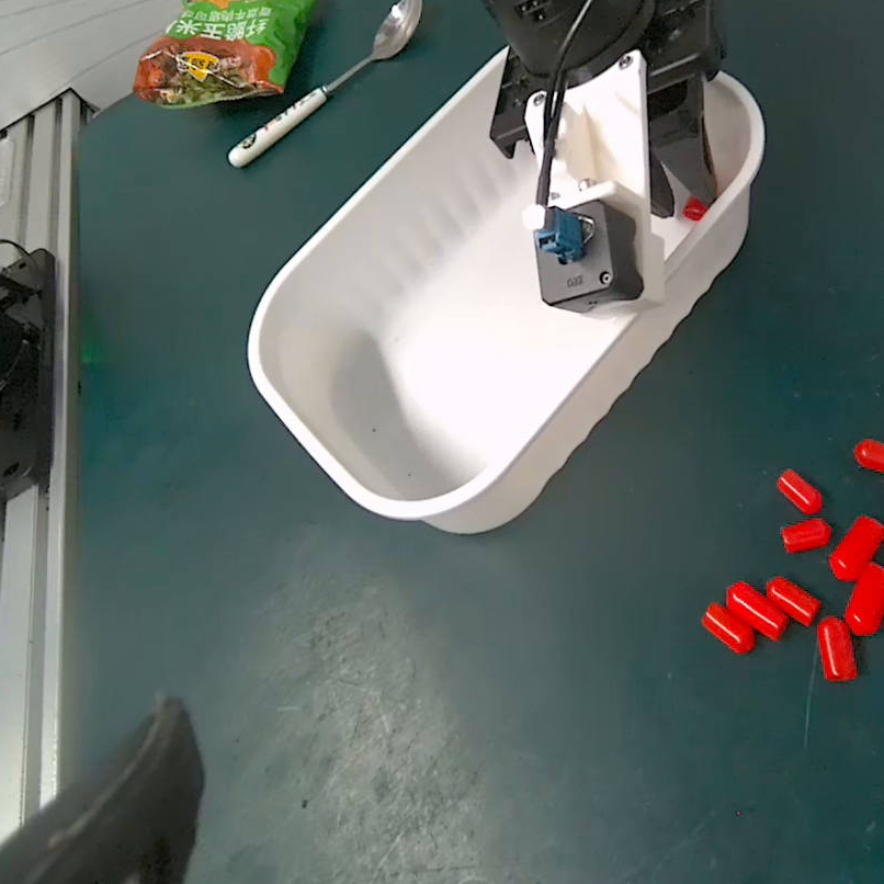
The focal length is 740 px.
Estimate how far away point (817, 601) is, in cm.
29.3
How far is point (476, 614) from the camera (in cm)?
33.1
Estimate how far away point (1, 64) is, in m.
0.669
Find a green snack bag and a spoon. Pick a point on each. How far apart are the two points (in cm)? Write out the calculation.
Green snack bag: pixel (225, 54), depth: about 57.7 cm
Spoon: pixel (400, 21), depth: about 58.5 cm
Difference in the image plane: about 13.9 cm
Depth difference = 58.5 - 57.7 = 0.8 cm
Straight-line distance = sqrt(difference in the image plane^2 + depth difference^2) = sqrt(13.9^2 + 0.8^2) = 13.9 cm
